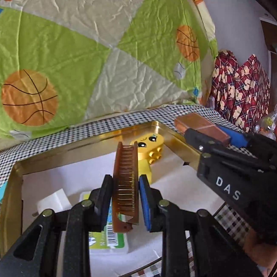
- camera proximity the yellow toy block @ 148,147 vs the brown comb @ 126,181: the brown comb
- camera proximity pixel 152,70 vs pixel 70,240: pixel 70,240
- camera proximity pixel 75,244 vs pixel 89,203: pixel 75,244
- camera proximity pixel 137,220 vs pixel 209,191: pixel 137,220
